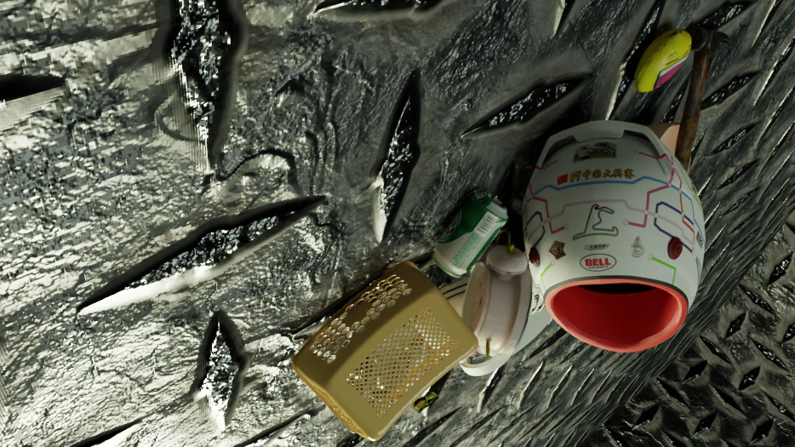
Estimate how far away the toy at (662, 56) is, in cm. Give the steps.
Opposite edges: (689, 32), (636, 89)
Physical span across the view ≈ 10.0 cm
Apparent span = √((689 - 636)² + (89 - 32)²) = 78 px
Focal length ≈ 780 px
Depth = focal length · physical span / apparent span = 780 · 10.0 / 78 = 100.0 cm
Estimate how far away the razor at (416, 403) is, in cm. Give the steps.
Opposite edges: (378, 414), (437, 391)
Physical span across the view ≈ 9.6 cm
Apparent span = √((437 - 378)² + (414 - 391)²) = 63 px
Depth = focal length · physical span / apparent span = 780 · 9.6 / 63 = 118.9 cm
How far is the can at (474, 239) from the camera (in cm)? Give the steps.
Opposite edges: (495, 198), (442, 270)
Physical span across the view ≈ 10.7 cm
Apparent span = √((495 - 442)² + (270 - 198)²) = 89 px
Depth = focal length · physical span / apparent span = 780 · 10.7 / 89 = 93.8 cm
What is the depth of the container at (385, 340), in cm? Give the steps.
Opposite edges: (326, 406), (445, 297)
Physical span across the view ≈ 18.6 cm
Apparent span = √((445 - 326)² + (406 - 297)²) = 161 px
Depth = focal length · physical span / apparent span = 780 · 18.6 / 161 = 90.1 cm
